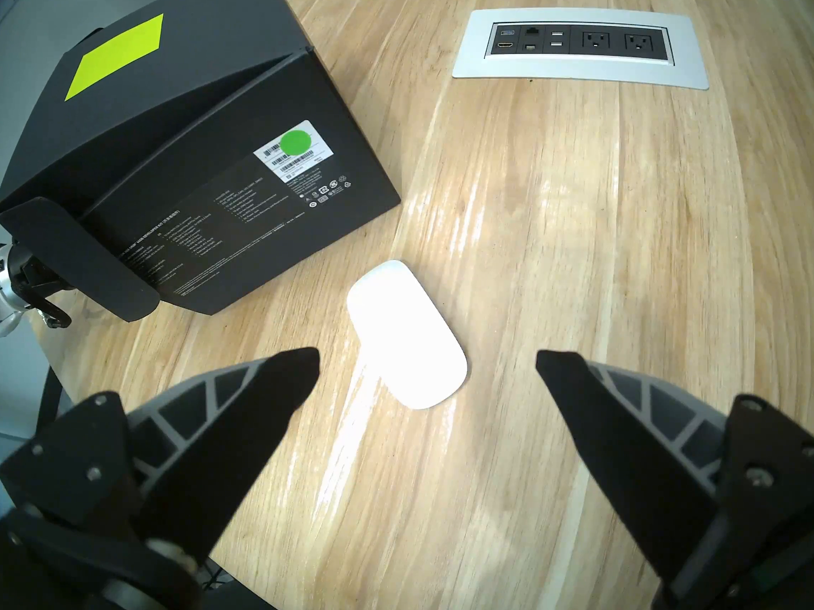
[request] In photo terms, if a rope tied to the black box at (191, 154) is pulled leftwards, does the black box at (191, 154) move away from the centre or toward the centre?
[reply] away from the centre
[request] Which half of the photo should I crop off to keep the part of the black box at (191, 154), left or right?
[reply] right
